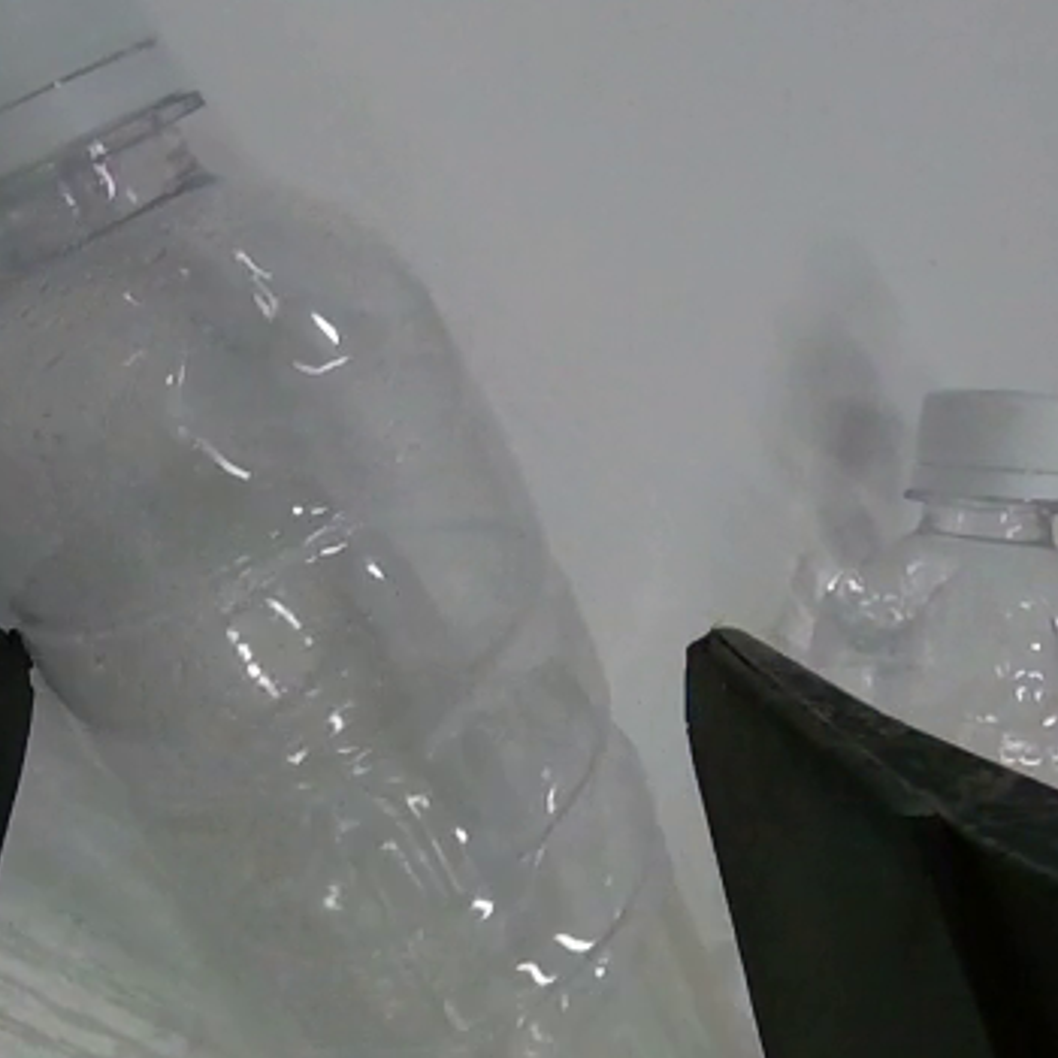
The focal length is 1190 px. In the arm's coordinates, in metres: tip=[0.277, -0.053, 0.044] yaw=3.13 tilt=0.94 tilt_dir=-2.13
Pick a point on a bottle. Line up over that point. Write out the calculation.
Bottle: pixel (210, 448)
Where the gripper would land: (263, 624)
Offset right in the picture: about -0.007 m
Offset up in the picture: about 0.025 m
Picture right, in the arm's axes = (cos(yaw), sin(yaw)) = (cos(3.13), sin(3.13)) = (-1.000, 0.012)
Picture up, in the arm's axes = (-sin(yaw), cos(yaw)) = (-0.012, -1.000)
Move = offset right * picture right + offset up * picture up = -0.007 * (-1.000, 0.012) + 0.025 * (-0.012, -1.000) = (0.007, -0.025) m
Target = tip + move = (0.277, -0.053) + (0.007, -0.025) = (0.284, -0.078) m
Distance to move = sqrt(0.007^2 + (-0.025)^2) = 0.026 m
Lined up already (within 0.02 m)? 0.026 >= 0.02, so no
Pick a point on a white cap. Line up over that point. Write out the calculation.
White cap: pixel (10, 43)
Where the gripper would land: (263, 624)
Offset right in the picture: about -0.033 m
Offset up in the picture: about 0.075 m
Picture right, in the arm's axes = (cos(yaw), sin(yaw)) = (cos(3.13), sin(3.13)) = (-1.000, 0.012)
Picture up, in the arm's axes = (-sin(yaw), cos(yaw)) = (-0.012, -1.000)
Move = offset right * picture right + offset up * picture up = -0.033 * (-1.000, 0.012) + 0.075 * (-0.012, -1.000) = (0.032, -0.075) m
Target = tip + move = (0.277, -0.053) + (0.032, -0.075) = (0.309, -0.128) m
Distance to move = sqrt(0.032^2 + (-0.075)^2) = 0.082 m
Lined up already (within 0.02 m)? 0.082 >= 0.02, so no
